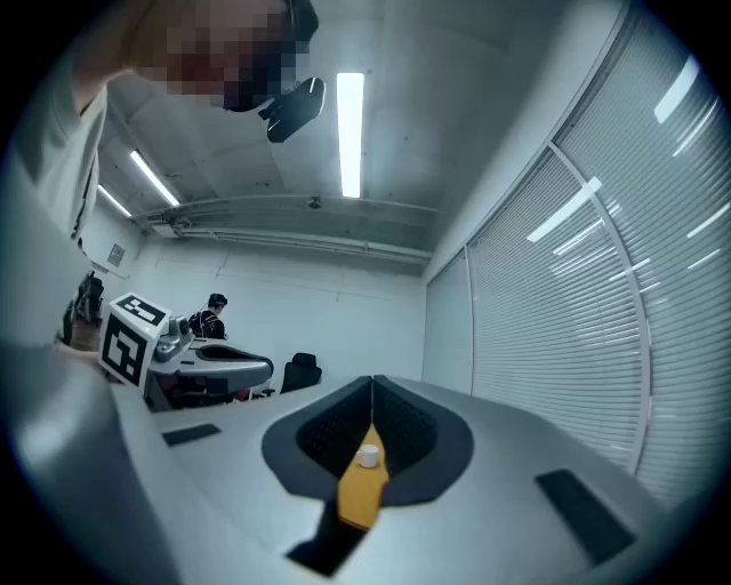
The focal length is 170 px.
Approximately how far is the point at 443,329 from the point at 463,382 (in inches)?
26.41

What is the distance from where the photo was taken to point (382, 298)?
2817mm

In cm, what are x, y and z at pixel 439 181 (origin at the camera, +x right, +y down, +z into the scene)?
(101.4, -162.2, 218.5)

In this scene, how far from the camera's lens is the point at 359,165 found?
142.0cm

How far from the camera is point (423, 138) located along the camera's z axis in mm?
1704

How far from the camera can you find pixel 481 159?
4.115 feet

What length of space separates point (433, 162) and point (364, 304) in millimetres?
2329

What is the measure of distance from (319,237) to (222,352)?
252.7 centimetres

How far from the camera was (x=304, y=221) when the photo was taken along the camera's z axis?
295.0cm

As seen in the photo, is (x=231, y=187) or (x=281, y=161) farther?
(x=231, y=187)

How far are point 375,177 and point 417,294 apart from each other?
6.536 ft

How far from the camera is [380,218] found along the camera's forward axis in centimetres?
260.4

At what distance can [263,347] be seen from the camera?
2425 millimetres

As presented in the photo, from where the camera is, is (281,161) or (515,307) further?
(281,161)

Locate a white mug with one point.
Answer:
(368, 457)

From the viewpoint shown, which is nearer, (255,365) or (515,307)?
(255,365)

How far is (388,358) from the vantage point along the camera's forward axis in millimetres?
2449

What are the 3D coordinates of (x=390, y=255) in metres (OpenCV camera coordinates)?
(0.308, -0.556, 2.604)

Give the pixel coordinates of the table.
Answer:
(358, 501)
